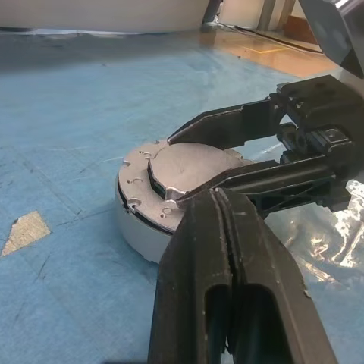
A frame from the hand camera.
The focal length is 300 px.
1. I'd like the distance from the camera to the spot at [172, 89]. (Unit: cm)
The camera is 42.9 centimeters from the spot at [172, 89].
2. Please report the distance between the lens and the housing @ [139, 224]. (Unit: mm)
Around 150 millimeters.
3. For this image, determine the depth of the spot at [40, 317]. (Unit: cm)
Roughly 13.6 centimeters from the viewpoint.
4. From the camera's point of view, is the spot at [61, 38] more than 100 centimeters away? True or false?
False
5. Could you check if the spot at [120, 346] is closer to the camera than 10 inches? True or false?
True
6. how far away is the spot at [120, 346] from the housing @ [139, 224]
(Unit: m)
~0.055 meters
